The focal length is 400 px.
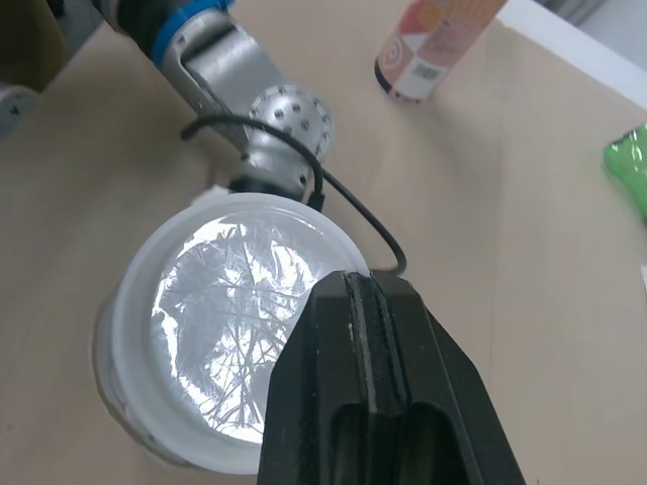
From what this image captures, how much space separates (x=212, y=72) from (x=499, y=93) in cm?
35.7

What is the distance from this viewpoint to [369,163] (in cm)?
34.4

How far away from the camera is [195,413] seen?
0.303ft

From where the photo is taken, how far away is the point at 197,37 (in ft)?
0.76

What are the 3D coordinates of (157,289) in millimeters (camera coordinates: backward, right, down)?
(-100, -43, 12)

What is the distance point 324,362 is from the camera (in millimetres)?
60

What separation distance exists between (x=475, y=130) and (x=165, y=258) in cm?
38.8

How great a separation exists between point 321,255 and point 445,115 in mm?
350

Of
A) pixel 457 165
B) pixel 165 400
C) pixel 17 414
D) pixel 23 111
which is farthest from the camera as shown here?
pixel 457 165

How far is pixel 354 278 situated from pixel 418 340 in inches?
0.80

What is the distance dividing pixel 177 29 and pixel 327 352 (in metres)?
0.24

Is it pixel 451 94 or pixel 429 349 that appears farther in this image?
pixel 451 94

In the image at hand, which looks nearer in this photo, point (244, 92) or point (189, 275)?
point (189, 275)

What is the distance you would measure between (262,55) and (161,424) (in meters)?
0.22

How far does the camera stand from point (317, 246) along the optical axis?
0.353ft

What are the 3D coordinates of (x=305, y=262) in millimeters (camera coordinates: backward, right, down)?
(-107, -5, 5)

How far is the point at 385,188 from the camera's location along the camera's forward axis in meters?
0.34

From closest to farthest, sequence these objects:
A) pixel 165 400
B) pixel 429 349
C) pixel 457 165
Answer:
pixel 429 349, pixel 165 400, pixel 457 165

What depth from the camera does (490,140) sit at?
0.41 meters

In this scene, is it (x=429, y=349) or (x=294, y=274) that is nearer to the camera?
(x=429, y=349)

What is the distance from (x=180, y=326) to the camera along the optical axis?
3.88 inches

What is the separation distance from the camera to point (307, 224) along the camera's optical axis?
0.356 feet

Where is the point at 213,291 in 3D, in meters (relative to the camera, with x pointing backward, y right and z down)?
(-0.103, -0.029, 0.012)
